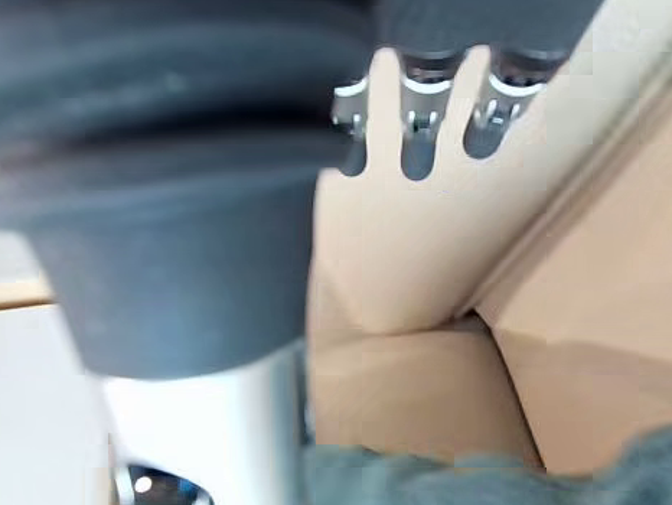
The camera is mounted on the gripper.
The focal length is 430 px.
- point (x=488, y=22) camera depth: 8.0 centimetres.
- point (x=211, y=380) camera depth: 6.9 centimetres.
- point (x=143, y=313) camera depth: 6.2 centimetres.
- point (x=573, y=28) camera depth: 8.2 centimetres.
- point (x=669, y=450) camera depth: 11.5 centimetres.
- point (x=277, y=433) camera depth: 7.9 centimetres.
